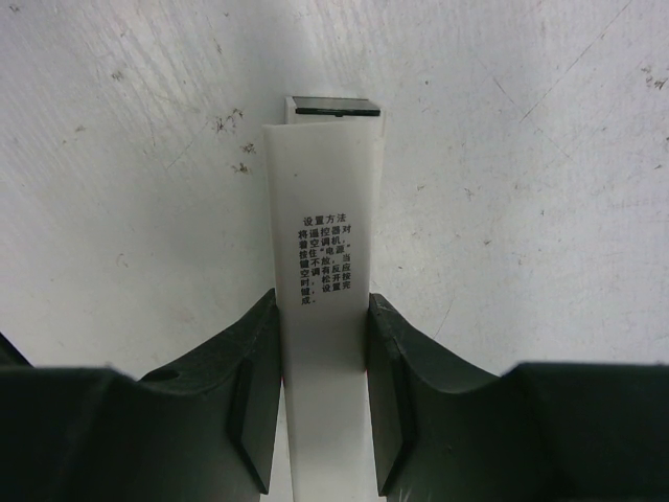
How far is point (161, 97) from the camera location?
0.129 m

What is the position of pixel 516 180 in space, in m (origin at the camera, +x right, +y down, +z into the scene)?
(0.071, -0.027, 0.158)

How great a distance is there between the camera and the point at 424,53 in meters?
0.133

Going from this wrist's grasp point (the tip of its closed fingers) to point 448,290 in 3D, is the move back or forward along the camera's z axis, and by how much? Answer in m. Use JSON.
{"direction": "forward", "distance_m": 0.029}

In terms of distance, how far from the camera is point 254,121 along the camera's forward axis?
0.446 feet

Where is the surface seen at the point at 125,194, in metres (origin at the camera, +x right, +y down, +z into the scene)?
(-0.071, -0.019, 0.141)

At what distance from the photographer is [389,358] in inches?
3.51

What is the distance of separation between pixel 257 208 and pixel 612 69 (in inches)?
5.31

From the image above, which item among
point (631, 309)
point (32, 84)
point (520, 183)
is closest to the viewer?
point (32, 84)

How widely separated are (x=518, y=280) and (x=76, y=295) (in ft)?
0.597

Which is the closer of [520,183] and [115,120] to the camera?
[115,120]

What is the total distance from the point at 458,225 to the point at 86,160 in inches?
5.36

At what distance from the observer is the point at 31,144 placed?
0.130 meters

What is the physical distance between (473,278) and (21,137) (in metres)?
0.173

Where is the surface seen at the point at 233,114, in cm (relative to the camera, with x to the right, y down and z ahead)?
(-3.2, -4.4, 13.4)

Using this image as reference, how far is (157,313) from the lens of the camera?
0.540ft

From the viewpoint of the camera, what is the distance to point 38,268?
0.149 metres

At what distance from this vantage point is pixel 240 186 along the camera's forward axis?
0.477ft

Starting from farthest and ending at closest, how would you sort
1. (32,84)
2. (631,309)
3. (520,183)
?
(631,309), (520,183), (32,84)

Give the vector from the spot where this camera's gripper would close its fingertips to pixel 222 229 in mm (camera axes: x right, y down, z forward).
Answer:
(-38, -26, 3)

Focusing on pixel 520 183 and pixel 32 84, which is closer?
pixel 32 84

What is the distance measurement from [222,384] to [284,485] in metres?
0.190

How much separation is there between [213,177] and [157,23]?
0.048 metres

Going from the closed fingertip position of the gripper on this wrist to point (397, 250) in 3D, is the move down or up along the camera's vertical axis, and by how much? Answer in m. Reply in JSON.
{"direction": "up", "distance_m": 0.018}

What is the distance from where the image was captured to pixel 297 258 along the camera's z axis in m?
0.122

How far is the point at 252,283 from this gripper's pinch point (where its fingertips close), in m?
0.033

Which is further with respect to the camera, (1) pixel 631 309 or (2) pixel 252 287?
(1) pixel 631 309
